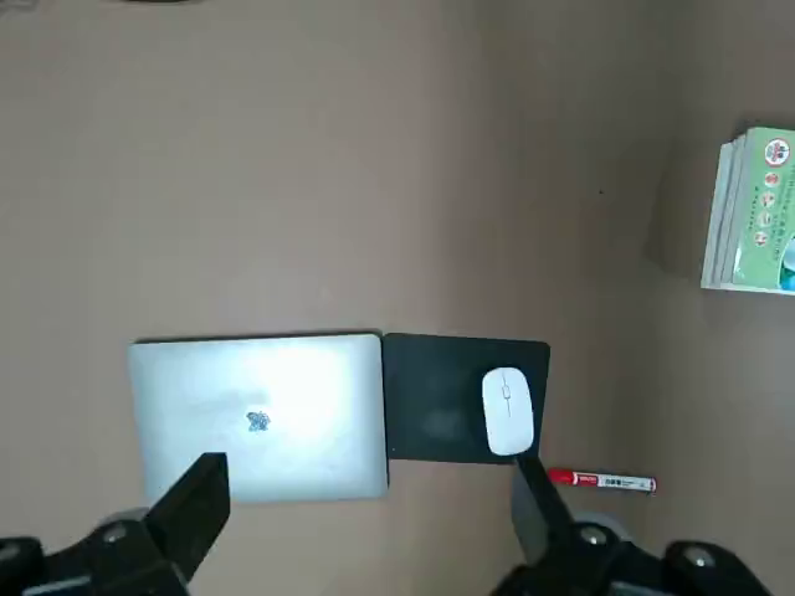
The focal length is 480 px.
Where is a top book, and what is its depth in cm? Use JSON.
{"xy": [757, 211], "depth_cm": 53.5}
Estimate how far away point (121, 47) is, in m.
0.53
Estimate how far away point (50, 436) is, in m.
0.60
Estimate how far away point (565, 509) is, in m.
0.11
